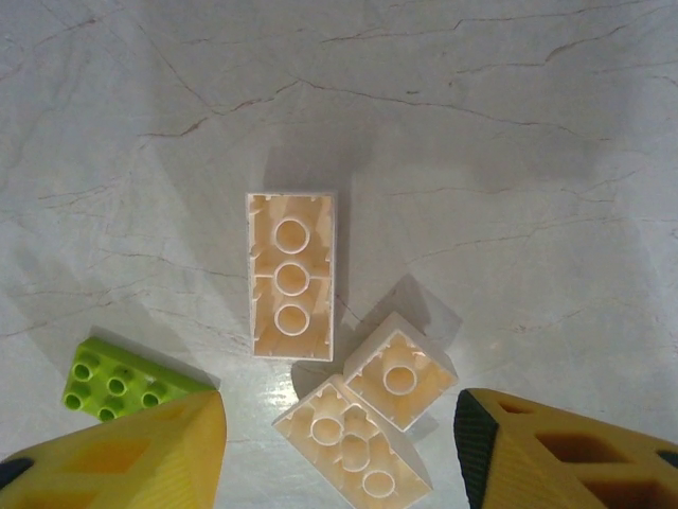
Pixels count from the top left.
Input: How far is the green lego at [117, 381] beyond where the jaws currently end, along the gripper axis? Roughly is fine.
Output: ~0.07 metres
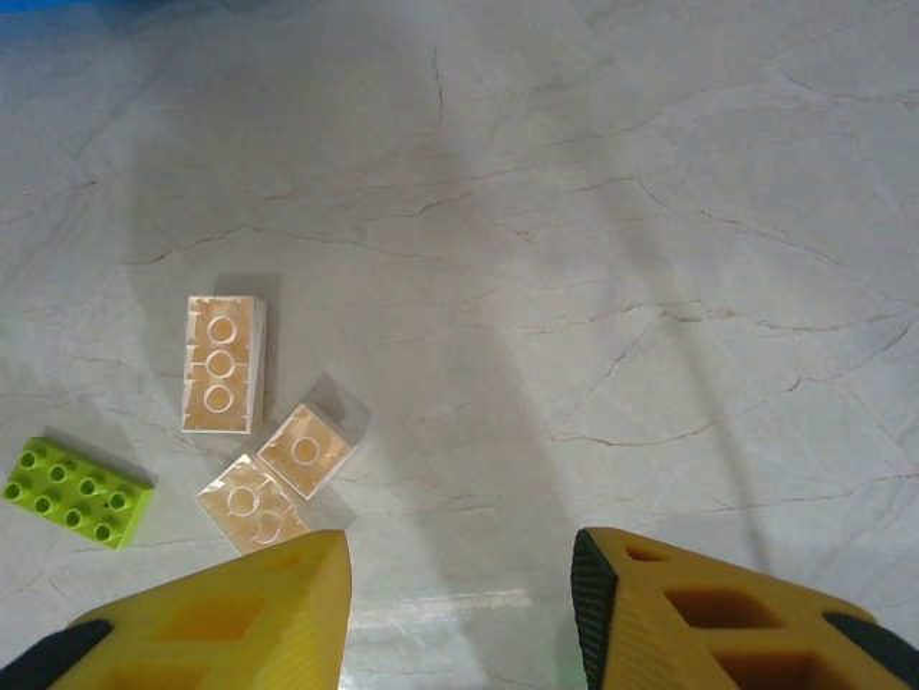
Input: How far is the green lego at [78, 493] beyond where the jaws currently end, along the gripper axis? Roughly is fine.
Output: ~0.14 metres
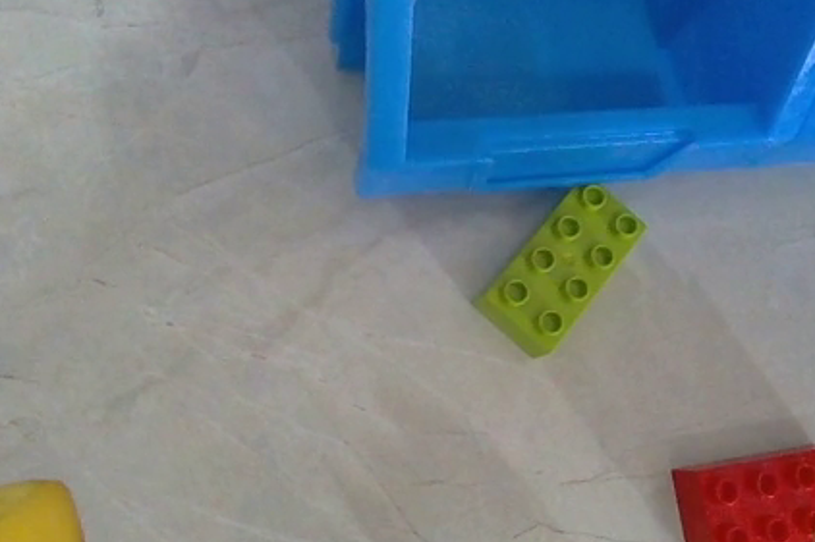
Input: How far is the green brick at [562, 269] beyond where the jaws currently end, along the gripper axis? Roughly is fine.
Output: ~0.17 metres
